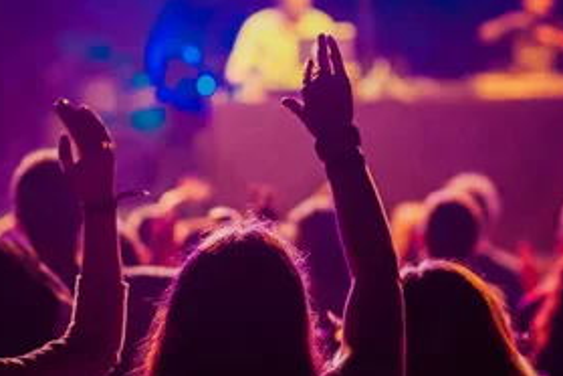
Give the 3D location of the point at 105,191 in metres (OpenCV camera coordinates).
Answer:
(-0.37, 0.01, 2.22)

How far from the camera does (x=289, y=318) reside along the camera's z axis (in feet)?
6.47

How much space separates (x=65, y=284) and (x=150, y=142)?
611 centimetres

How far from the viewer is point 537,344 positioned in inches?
157

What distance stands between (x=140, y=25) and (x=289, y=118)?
6586 millimetres

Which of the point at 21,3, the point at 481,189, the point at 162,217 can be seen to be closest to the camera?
the point at 162,217

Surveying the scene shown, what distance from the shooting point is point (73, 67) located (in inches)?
523

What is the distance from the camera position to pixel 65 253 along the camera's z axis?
372 cm

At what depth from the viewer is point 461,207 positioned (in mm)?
4277

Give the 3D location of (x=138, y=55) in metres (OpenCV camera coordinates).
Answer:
(-1.93, -1.78, 14.18)

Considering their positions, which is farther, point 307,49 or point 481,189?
point 307,49

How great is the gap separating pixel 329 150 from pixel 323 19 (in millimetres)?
7671

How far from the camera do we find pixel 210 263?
200 centimetres

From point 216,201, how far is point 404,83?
228 centimetres

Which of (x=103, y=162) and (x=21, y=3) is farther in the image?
(x=21, y=3)

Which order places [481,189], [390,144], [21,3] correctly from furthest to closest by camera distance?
[21,3]
[390,144]
[481,189]

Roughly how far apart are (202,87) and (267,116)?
1180 millimetres

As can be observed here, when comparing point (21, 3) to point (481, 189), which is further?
point (21, 3)

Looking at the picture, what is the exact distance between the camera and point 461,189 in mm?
5613

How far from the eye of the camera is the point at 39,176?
3.75 metres

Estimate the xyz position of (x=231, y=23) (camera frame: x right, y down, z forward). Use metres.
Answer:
(-0.70, -2.28, 14.65)

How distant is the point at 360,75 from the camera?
961cm

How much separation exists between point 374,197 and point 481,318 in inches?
19.3
